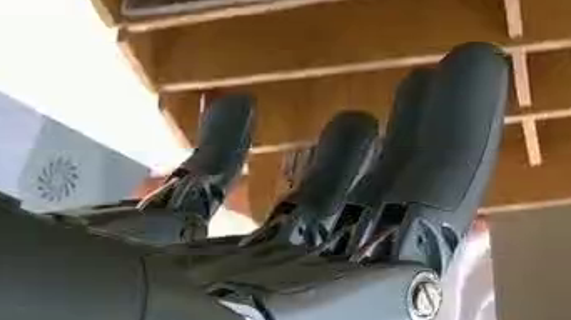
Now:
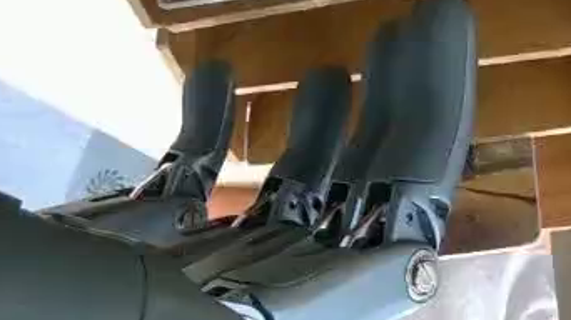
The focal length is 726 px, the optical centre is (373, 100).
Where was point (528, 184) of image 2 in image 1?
hidden
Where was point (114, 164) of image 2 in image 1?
[66, 150]
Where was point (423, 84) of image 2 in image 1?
moved
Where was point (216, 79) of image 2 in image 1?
moved
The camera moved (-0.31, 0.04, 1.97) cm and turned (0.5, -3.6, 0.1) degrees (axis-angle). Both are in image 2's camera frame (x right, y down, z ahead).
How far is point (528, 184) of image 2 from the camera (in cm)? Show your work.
Same point in image 1: hidden, so can't triangulate
Depth by eye ≈ 17.5 cm
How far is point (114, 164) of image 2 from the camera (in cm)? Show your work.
Same point in image 1: (66, 150)
Lens distortion: small
With the camera's turn undone = (66, 150) rotated by (-0.5, 3.6, -0.1) degrees = (118, 156)
Disparity in y = 156 - 164 = -8 px, too small to triangulate
Depth by eye ≈ 146.7 cm
